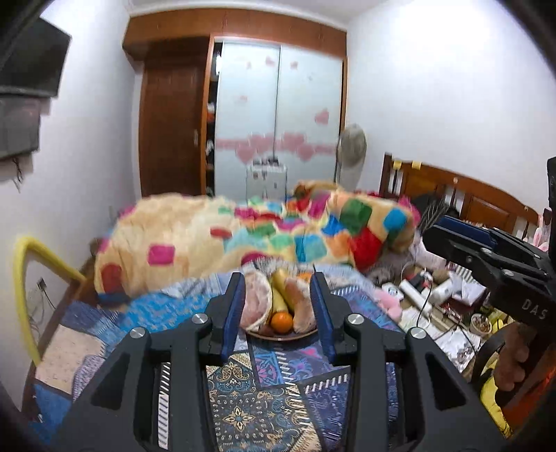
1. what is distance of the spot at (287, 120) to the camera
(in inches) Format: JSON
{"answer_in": 80.6}
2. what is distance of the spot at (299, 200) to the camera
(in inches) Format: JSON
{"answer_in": 50.3}
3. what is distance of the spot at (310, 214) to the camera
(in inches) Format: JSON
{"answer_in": 43.4}
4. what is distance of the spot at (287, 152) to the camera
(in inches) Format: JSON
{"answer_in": 85.5}
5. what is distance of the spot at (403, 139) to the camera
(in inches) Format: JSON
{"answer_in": 56.0}
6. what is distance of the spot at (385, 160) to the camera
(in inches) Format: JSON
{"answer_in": 63.9}
